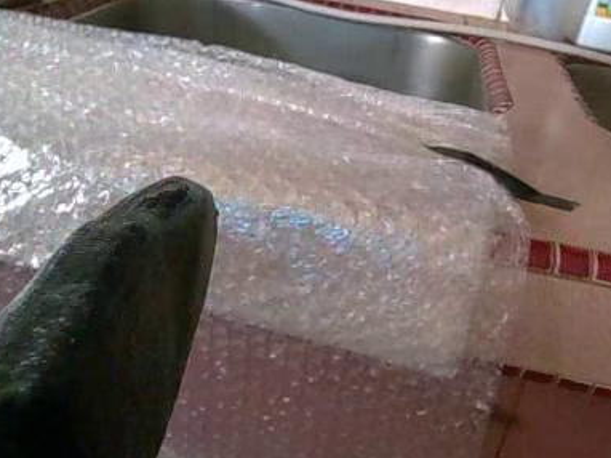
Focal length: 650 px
The distance between the lens and the spot at pixel (144, 335) is eight centimetres.
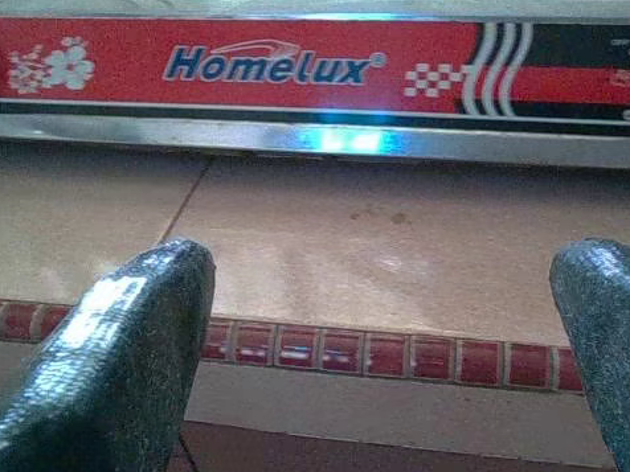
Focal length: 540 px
The distance between the lens and the spot at pixel (473, 46) is twenty-six centimetres.
